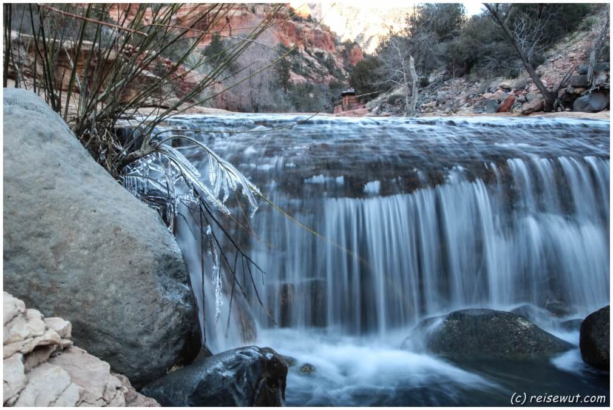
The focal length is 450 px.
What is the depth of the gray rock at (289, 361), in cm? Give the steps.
Edge pixels: (280, 357), (297, 360)
Real span ~ 11.9 cm
Span in the image = sqrt((297 - 280)**2 + (360 - 357)**2) = 17 px
Distance = focal length * real span / span in the image = 450 * 11.9 / 17 = 315.0 cm
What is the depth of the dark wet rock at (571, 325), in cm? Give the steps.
Edge pixels: (560, 324), (582, 321)
Real span ~ 18.1 cm
Span in the image = sqrt((582 - 560)**2 + (324 - 321)**2) = 22 px
Distance = focal length * real span / span in the image = 450 * 18.1 / 22 = 370.2 cm
